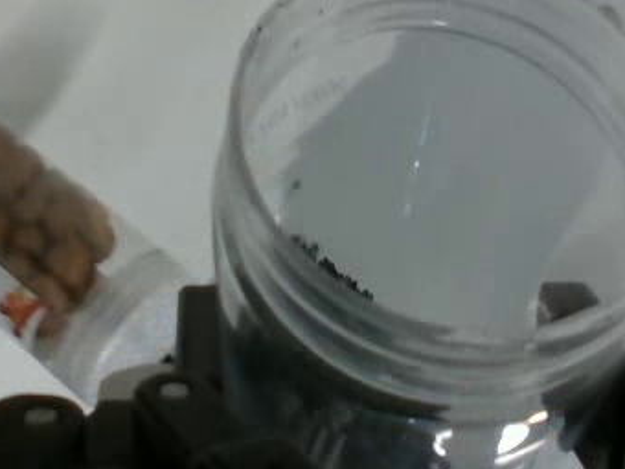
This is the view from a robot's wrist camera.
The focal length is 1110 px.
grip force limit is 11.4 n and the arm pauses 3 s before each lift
[request] Farther one, the surface at (181, 98) or the surface at (102, 240)?
[reply] The surface at (181, 98), by depth.
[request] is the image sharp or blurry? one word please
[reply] blurry
[request] I want to know how far the larger jar at pixel (24, 225) is from the camera. In centimeters, please.
[reply] Estimated at 41.5 cm.
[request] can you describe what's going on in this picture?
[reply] an open clear jar sits up close with dark bits stuck along its inside, and black gripper parts show near the bottom. to the left there's another clear container holding brown, rounded pieces. everything is over a pale, whitish surface.
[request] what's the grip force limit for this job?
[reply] the grip force limit is 11.4 n.
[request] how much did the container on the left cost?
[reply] i can't tell its price from a photo.
[request] distance camera the surface at (30, 390)
In centimeters, please.
[reply] Maybe 69.7 cm.
[request] What's the camera's distance to the surface at (282, 453), in centimeters?
[reply] Maybe 11.7 cm.
